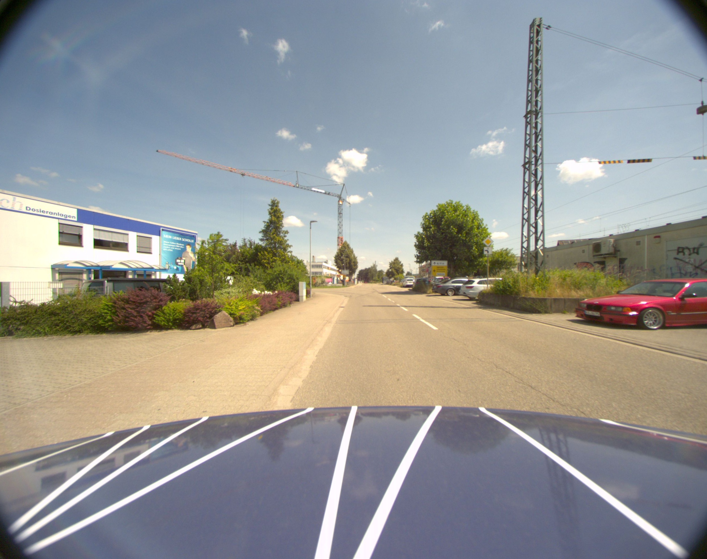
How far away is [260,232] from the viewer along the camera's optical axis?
22602 millimetres

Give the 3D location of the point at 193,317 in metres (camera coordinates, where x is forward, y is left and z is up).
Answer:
(8.00, 5.20, -1.14)

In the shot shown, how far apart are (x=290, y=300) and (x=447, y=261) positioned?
49.5ft

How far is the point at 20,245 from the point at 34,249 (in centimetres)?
48

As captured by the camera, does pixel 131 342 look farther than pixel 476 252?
No

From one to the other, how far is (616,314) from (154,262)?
86.8ft

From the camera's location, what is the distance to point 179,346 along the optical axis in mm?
6509

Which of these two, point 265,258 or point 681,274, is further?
point 265,258

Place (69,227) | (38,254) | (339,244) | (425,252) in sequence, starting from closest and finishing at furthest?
(38,254) < (69,227) < (425,252) < (339,244)

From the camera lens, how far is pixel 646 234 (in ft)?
37.2

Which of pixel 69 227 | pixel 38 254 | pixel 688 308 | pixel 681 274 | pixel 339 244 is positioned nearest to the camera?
pixel 688 308

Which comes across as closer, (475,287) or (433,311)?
(433,311)

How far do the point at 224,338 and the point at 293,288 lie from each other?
35.7ft

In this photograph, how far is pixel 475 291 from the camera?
604 inches

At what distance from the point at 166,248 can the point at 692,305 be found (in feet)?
92.6

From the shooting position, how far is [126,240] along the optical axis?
702 inches

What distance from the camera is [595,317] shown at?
280 inches

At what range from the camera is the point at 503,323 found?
8997 millimetres

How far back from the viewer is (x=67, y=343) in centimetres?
731

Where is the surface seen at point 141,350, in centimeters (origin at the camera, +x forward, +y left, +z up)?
(625, 536, -171)

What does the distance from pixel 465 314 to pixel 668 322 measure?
5.69 meters

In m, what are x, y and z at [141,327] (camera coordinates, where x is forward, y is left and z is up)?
(7.66, 6.59, -1.39)

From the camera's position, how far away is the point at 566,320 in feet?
28.6
